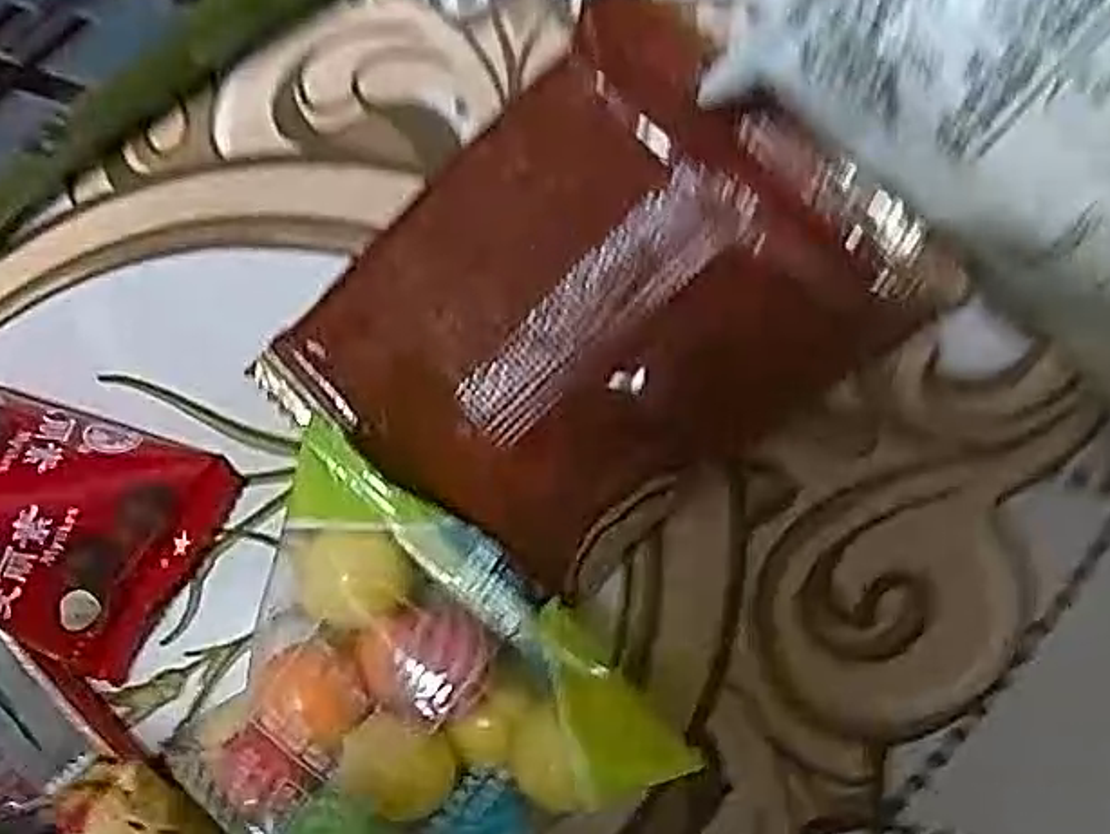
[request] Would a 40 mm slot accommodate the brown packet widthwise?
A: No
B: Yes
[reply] A
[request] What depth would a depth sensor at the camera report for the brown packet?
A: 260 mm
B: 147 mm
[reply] B
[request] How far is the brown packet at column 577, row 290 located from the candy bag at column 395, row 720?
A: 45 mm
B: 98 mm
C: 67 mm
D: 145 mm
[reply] C
